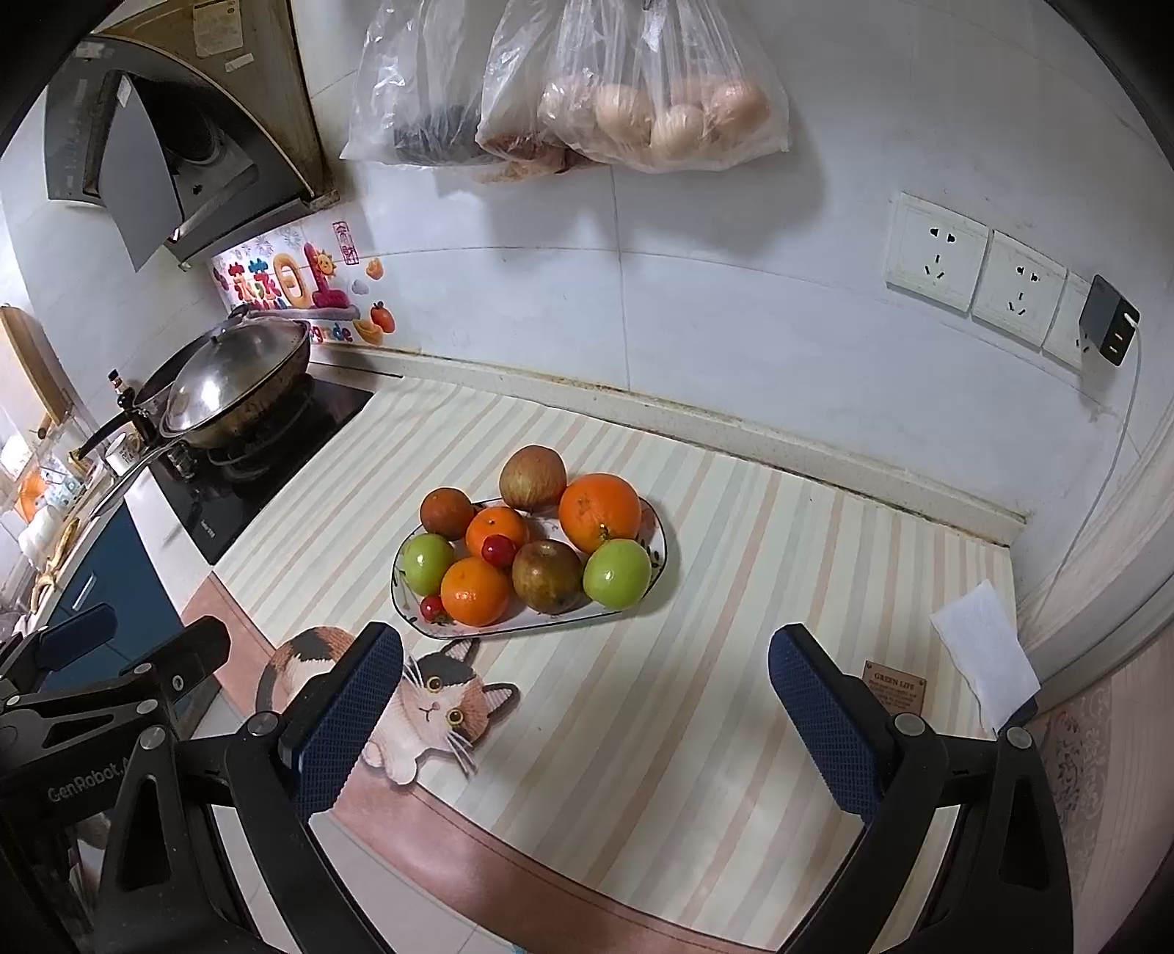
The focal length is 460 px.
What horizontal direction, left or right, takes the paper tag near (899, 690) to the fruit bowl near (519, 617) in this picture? Left
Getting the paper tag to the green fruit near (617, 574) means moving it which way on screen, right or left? Left
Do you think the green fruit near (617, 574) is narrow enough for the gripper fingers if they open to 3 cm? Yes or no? No
